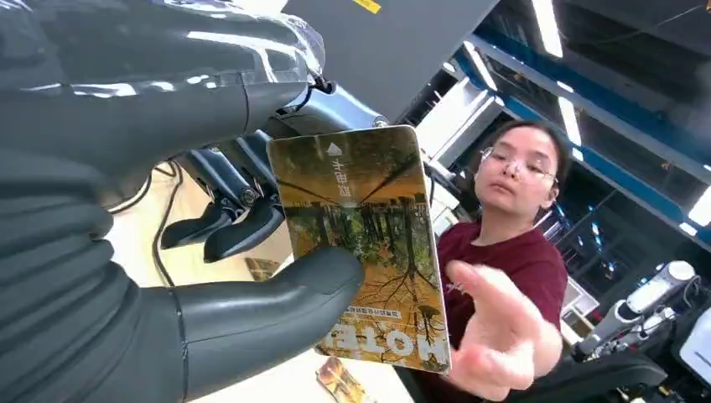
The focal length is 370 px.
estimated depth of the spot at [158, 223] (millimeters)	377
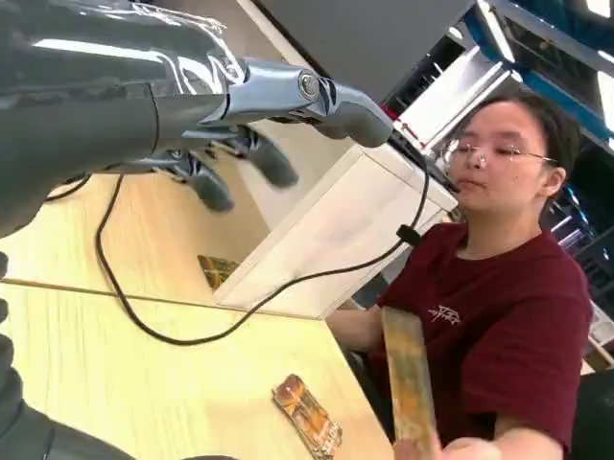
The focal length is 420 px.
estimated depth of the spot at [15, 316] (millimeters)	249
